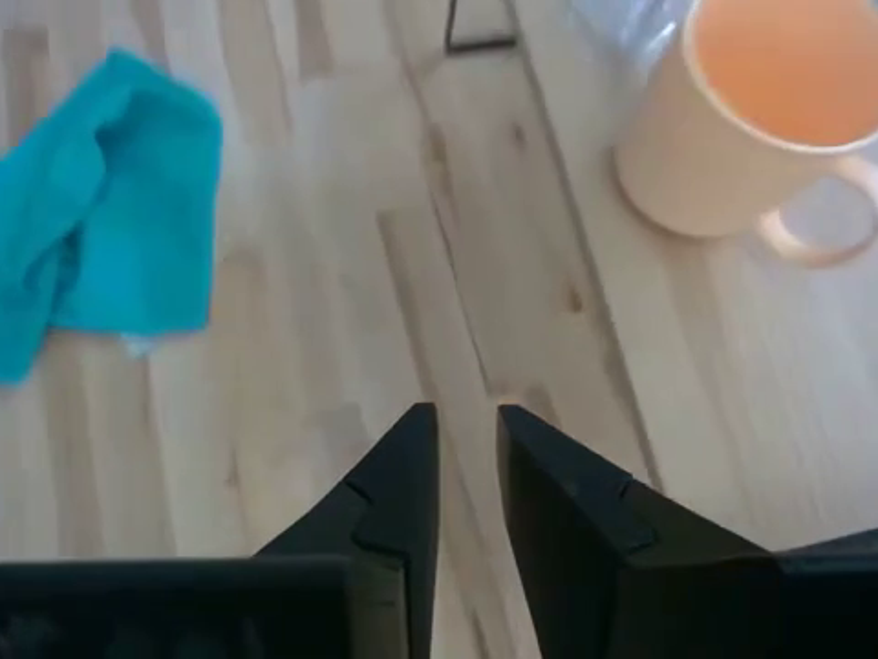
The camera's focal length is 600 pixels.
If someone said the camera shows the mug on the gripper's left, would you disagree or agree?
disagree

Suppose the mug was the goal and the gripper had been traveling to the right as the camera sees it. Has it overshot or stopped short?
stopped short

